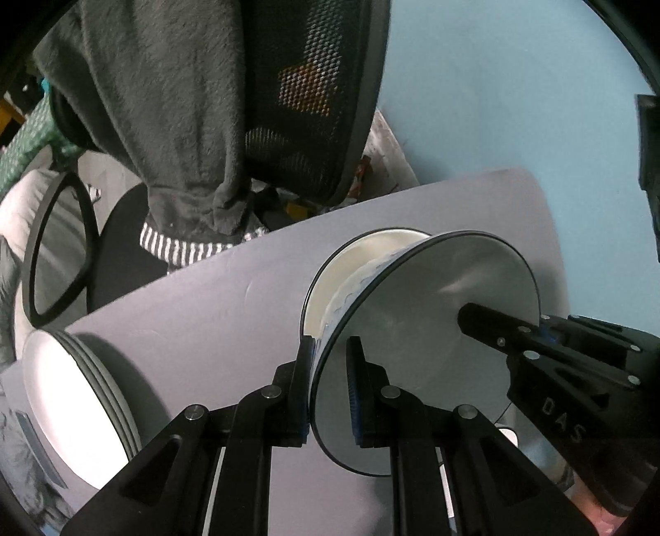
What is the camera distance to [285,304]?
16.0 cm

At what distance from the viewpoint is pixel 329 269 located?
0.124 metres

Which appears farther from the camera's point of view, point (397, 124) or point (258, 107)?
point (397, 124)

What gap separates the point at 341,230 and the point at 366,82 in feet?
0.319

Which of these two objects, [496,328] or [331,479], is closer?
[496,328]

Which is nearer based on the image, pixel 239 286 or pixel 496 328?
pixel 496 328

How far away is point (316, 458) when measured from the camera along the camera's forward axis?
0.159m

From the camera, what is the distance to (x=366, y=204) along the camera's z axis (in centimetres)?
16.7

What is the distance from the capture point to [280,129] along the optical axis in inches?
8.42

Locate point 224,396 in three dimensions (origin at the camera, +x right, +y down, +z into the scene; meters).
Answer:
(-0.073, 0.084, 0.153)

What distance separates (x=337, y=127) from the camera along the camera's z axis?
0.155 metres

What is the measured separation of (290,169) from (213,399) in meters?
0.244

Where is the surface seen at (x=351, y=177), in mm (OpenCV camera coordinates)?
(19, -79, 189)

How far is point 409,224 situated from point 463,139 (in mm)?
285

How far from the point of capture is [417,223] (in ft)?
0.564

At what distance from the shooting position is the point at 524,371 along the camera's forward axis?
0.076m

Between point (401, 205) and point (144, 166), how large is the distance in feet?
1.128

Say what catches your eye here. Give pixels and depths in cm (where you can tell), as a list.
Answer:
- white bowl (351, 268): 12.5 cm
- pale bowl (421, 330)
